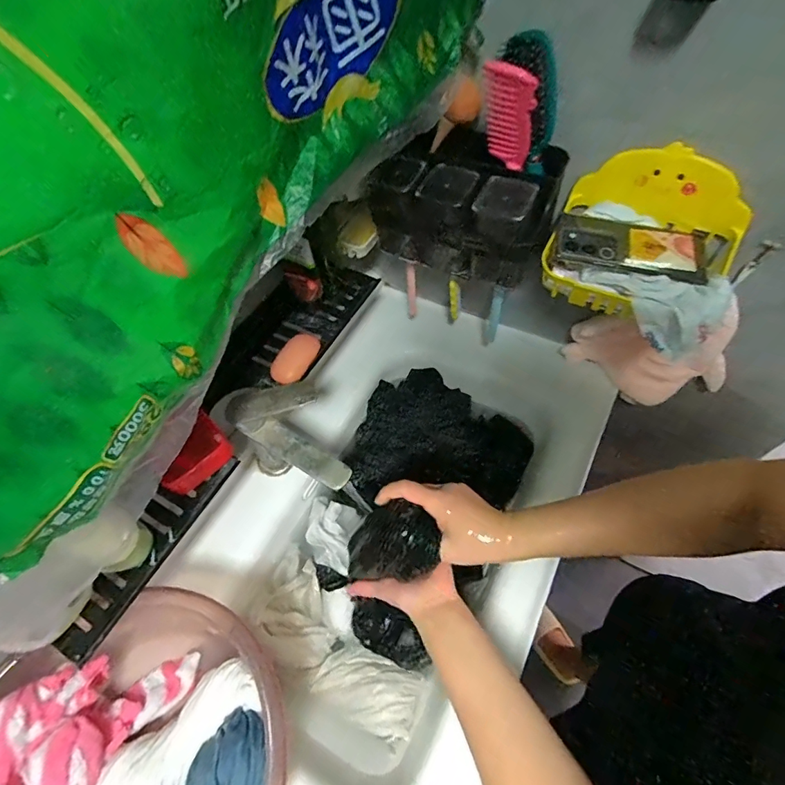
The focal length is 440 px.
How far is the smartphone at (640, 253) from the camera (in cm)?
52.2
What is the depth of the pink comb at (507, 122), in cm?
46.8
